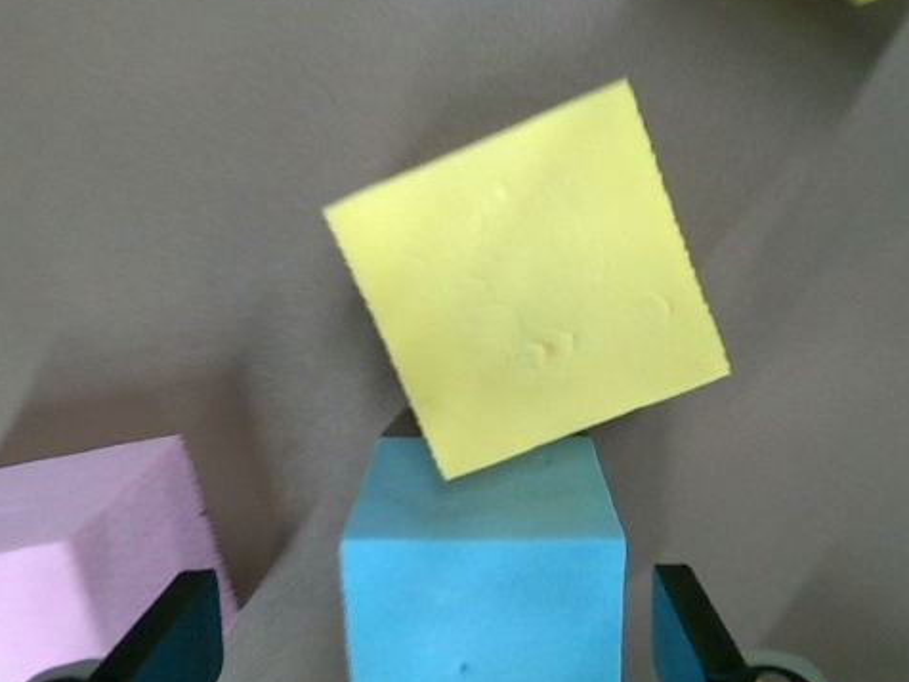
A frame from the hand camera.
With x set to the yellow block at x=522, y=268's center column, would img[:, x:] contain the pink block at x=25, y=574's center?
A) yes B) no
B)
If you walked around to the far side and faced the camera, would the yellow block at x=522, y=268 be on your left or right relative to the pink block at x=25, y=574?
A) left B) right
A)
